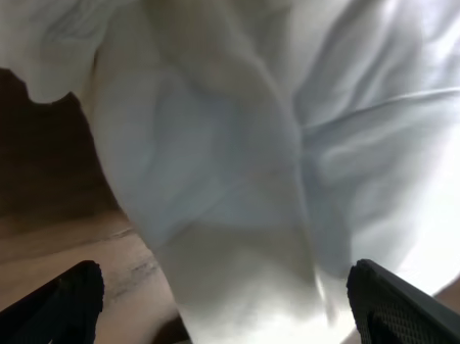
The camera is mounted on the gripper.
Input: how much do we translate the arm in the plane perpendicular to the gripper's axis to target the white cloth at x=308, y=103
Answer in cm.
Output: 2.7 centimeters to the right, then 4.2 centimeters up
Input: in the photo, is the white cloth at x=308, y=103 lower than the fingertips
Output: no
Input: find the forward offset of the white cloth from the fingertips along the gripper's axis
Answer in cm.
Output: 3.3 centimeters
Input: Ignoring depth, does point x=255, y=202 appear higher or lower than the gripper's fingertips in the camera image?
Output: higher
